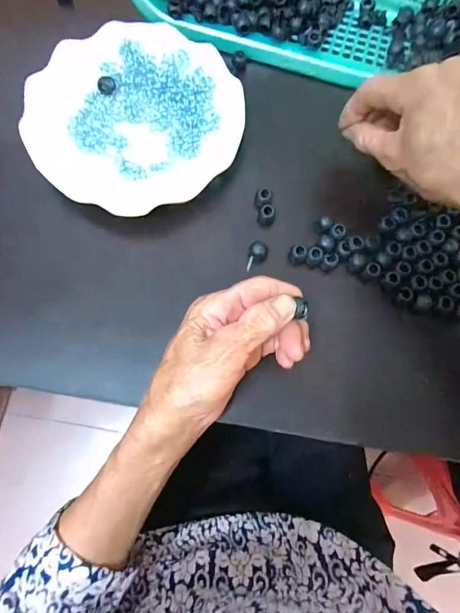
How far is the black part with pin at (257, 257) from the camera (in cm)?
31.5
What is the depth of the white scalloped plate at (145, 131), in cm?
33.1
